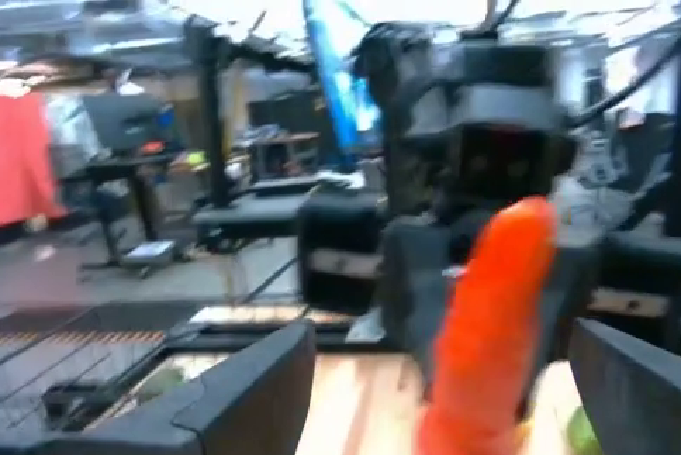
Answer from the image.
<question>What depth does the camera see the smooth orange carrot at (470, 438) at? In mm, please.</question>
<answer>153 millimeters</answer>
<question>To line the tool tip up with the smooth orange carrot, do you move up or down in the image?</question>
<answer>Down</answer>
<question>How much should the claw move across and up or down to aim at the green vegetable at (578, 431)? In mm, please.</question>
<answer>153 millimeters right, 243 millimeters down</answer>
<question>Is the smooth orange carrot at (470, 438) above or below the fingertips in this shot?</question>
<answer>Below</answer>
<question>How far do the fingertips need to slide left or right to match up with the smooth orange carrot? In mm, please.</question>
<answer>12 millimeters right</answer>
